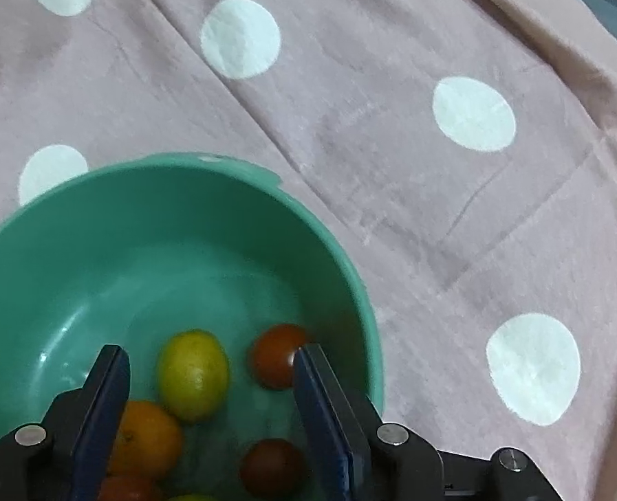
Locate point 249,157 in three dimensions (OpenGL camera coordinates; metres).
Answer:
(-0.042, 0.068, -0.304)

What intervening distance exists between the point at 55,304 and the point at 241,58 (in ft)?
0.730

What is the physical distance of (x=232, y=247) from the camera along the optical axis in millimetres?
214

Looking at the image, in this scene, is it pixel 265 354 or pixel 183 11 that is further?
pixel 183 11

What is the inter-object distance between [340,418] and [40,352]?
0.190 m

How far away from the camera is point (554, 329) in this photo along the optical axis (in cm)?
22.3

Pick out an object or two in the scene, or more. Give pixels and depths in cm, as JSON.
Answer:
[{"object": "green bowl", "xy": [80, 269], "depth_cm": 20.5}]

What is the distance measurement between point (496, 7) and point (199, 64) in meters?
0.259

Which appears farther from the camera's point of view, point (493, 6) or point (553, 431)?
point (493, 6)

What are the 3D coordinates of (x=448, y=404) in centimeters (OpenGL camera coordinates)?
(7.6, -7.8, -20.3)

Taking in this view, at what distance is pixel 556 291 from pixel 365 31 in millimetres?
228

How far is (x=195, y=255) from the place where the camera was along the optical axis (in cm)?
22.1

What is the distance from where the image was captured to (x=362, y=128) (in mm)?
295

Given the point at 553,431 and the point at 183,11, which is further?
the point at 183,11

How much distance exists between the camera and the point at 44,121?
290 mm

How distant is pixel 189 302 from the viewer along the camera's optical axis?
222mm

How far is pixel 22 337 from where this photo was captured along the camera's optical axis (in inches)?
7.42

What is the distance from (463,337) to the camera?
0.744 ft
